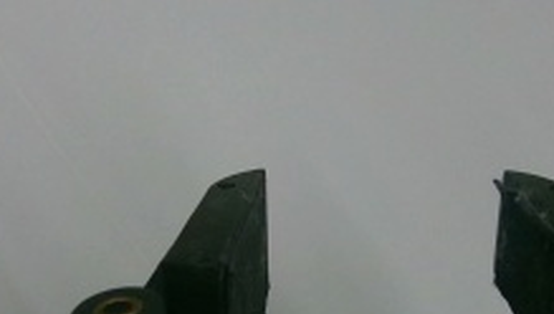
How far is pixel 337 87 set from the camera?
23.0 centimetres

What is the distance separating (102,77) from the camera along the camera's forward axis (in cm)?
19.6

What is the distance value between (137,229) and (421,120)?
129 mm

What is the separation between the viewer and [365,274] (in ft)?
0.60

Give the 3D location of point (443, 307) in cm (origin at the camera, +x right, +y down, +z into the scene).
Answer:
(5.9, 5.3, 18.6)

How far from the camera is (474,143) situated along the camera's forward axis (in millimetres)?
238

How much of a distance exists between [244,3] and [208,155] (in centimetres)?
8.1

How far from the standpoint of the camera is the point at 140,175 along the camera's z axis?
0.18m

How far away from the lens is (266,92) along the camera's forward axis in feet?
0.71

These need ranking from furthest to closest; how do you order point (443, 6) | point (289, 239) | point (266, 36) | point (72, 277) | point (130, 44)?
point (443, 6), point (266, 36), point (130, 44), point (289, 239), point (72, 277)

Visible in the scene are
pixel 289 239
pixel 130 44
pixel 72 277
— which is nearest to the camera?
pixel 72 277

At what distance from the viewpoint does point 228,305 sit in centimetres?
7.1

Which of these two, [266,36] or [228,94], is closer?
[228,94]

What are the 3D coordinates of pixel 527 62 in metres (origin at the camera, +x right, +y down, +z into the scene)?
(0.136, -0.052, 0.287)

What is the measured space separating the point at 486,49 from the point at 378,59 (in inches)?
2.91

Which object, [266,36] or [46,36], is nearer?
[46,36]

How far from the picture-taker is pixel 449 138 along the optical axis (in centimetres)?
23.5

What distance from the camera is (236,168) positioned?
0.630 ft

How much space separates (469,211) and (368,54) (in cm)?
8.4

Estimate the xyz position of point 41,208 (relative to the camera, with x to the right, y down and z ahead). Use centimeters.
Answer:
(-6.7, 1.5, 16.5)

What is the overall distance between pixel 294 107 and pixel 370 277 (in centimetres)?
7.2

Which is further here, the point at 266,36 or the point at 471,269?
the point at 266,36

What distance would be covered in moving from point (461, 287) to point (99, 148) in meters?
0.13
